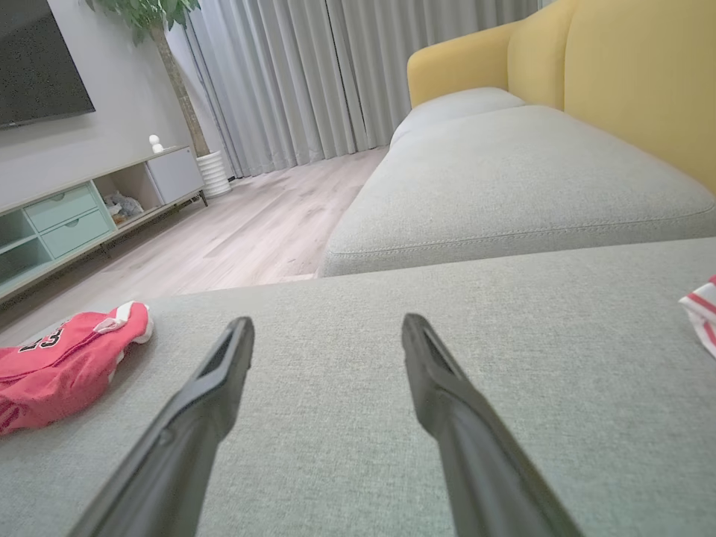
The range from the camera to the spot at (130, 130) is 2.7 m.
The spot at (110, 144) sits 2.5 m from the camera.
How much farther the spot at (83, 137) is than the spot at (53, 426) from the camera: 2.1 m.
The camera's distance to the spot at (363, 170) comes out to 2.8 m.
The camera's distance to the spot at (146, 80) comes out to 2.9 m.
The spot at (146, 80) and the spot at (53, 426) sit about 3.5 m from each other.
